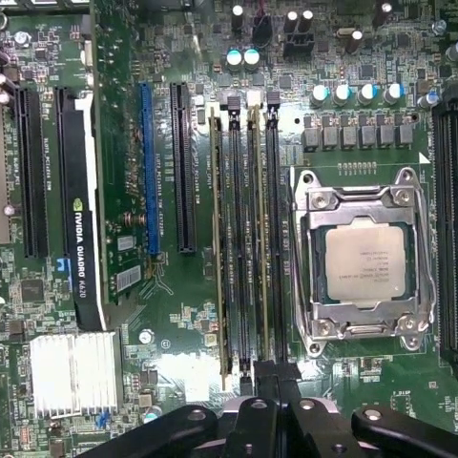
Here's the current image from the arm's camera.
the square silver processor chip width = 44 mm
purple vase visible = No
